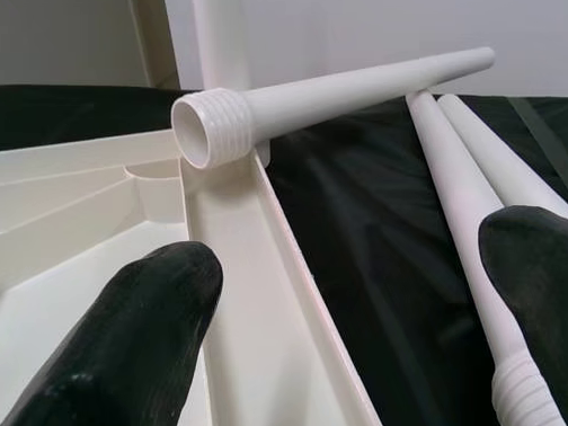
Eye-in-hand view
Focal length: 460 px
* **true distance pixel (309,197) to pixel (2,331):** 196 mm
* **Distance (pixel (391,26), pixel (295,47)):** 131 mm
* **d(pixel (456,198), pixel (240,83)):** 162 mm
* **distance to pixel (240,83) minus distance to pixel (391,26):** -263 mm
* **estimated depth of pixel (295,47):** 623 mm
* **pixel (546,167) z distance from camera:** 352 mm
